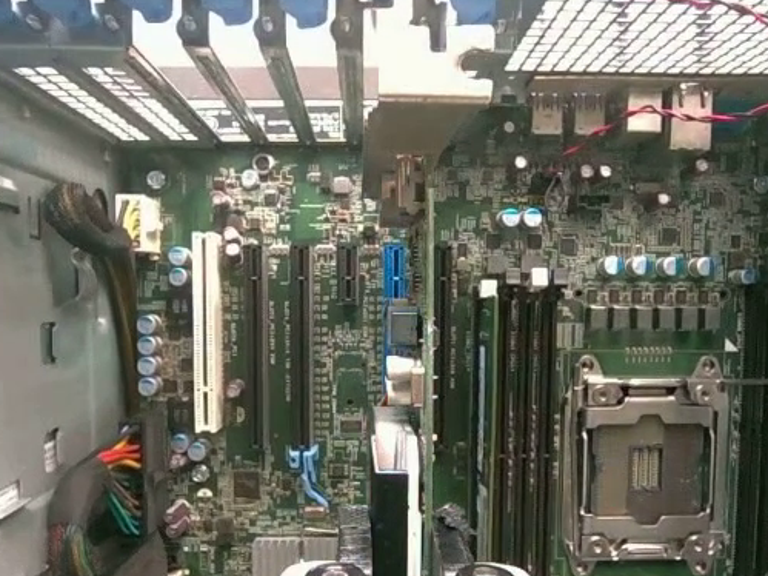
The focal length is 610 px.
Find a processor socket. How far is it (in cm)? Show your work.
Location: (644, 473)
Edge pixels: (644, 379), (644, 559)
Size in pixels = 559 - 379 = 180 px
True size ~ 8.3 cm
Depth = focal length * true size / size in pixels = 610 * 8.3 / 180 = 28.1 cm
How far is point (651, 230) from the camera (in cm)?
27.0
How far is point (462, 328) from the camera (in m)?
0.272
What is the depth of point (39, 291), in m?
0.207
